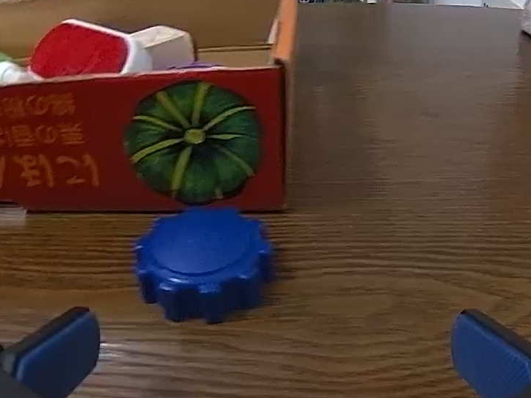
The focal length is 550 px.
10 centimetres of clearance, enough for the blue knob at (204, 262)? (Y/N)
Y
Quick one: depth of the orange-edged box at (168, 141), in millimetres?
About 225 millimetres from the camera.
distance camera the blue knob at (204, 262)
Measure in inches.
Roughly 7.7 inches from the viewpoint.
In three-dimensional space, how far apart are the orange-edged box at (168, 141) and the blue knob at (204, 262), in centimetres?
Somewhere around 5.9 centimetres.
